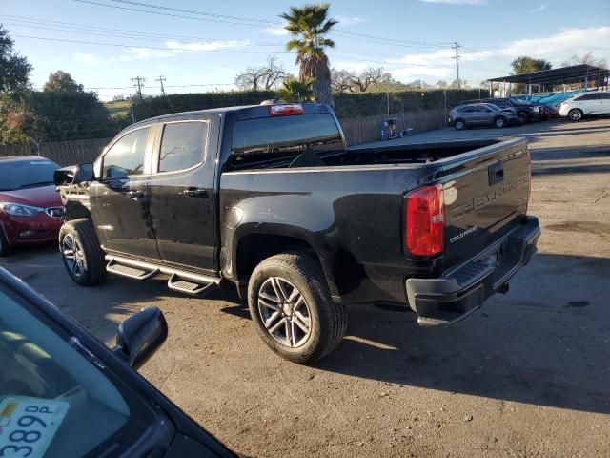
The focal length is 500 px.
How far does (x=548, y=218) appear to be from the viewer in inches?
312

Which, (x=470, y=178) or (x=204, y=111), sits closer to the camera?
(x=470, y=178)

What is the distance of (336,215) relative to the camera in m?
3.38

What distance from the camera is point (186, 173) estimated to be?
4469mm

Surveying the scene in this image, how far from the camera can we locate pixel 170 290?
5855mm

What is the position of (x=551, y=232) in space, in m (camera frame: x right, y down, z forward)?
(3.49, 0.05, 7.06)

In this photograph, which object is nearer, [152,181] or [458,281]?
[458,281]

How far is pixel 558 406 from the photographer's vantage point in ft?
10.3

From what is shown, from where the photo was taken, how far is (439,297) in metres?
3.05

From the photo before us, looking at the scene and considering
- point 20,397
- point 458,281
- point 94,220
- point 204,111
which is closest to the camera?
point 20,397

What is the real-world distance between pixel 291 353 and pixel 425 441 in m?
1.29

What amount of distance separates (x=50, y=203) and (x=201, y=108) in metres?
14.2

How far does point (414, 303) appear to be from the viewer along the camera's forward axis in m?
3.14

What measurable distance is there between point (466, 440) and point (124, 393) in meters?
2.13

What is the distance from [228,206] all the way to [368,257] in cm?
140

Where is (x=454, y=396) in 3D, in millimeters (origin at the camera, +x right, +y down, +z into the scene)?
(1000, 1121, 3340)

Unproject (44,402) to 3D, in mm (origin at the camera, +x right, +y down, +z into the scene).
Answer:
(-775, 514, 1481)

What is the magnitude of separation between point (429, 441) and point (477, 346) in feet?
4.19

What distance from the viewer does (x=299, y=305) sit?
380cm

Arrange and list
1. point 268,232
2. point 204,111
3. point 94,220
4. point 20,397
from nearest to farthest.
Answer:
point 20,397, point 268,232, point 204,111, point 94,220

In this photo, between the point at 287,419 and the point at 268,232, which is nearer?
the point at 287,419

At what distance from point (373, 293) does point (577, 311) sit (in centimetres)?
224

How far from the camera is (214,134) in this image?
4301mm
